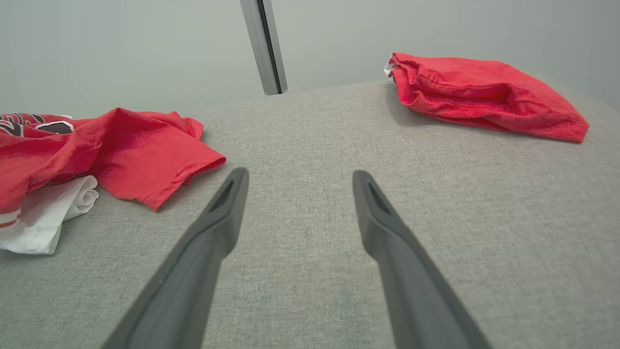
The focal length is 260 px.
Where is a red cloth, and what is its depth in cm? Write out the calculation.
Location: (478, 94)
Edge pixels: (393, 80), (574, 108)
Size in the image = √((574 - 393)² + (108 - 80)²) = 183 px
True size ≈ 15.7 cm
Depth = focal length · true size / size in the image = 260 · 15.7 / 183 = 22.3 cm
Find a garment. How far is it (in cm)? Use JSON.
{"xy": [120, 148], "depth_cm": 26.5}
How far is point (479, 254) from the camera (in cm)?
15.4
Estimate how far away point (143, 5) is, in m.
0.57
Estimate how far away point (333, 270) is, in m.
0.16
